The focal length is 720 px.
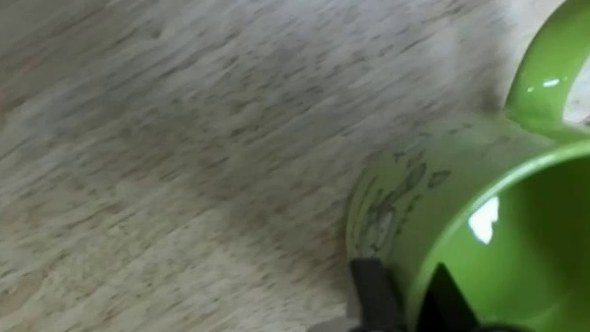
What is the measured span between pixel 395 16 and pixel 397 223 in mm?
94

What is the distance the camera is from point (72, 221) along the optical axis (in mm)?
246

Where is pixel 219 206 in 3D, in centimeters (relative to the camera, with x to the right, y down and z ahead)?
(-2.6, 1.4, 24.7)

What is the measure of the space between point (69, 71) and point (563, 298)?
0.181m

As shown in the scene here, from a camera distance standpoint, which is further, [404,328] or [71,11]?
[71,11]

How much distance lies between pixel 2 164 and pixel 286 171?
97 mm

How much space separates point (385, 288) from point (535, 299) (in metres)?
0.110

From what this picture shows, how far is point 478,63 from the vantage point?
0.810ft

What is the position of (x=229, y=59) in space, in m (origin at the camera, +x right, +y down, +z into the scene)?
(-0.022, -0.035, 0.244)

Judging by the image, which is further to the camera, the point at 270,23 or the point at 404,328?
the point at 270,23

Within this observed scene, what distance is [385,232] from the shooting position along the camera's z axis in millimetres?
181

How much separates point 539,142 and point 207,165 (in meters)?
0.122

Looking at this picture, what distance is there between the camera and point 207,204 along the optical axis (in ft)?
0.810

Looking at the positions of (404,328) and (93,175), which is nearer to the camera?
(404,328)

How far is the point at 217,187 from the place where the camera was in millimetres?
247

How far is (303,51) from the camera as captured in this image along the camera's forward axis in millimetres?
244

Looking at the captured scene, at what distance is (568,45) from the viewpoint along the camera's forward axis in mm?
215

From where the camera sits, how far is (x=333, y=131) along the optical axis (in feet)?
0.809

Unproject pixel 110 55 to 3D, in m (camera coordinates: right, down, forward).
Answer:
(-0.062, -0.037, 0.242)

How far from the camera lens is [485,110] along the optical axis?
0.248 m

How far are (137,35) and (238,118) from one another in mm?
43
